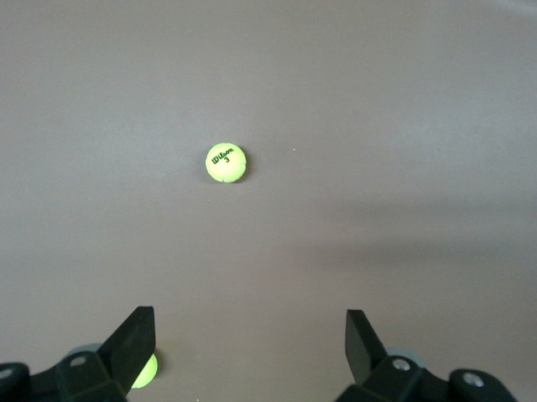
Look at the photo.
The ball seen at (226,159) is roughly 6.6 centimeters across.
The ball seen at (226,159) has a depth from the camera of 53.8 centimeters.
